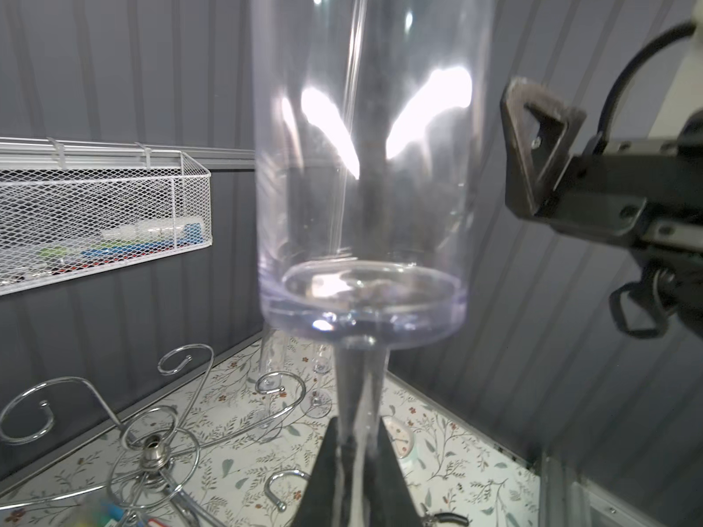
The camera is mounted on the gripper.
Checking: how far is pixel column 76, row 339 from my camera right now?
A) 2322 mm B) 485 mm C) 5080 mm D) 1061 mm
B
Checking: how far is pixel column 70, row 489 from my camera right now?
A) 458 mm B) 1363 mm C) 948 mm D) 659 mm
A
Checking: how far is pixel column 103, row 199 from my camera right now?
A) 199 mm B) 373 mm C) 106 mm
B
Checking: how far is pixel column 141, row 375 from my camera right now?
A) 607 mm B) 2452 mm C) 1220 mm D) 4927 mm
A
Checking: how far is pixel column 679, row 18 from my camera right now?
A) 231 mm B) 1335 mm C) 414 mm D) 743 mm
C
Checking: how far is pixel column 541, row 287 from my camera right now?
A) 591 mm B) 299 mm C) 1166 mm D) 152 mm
A
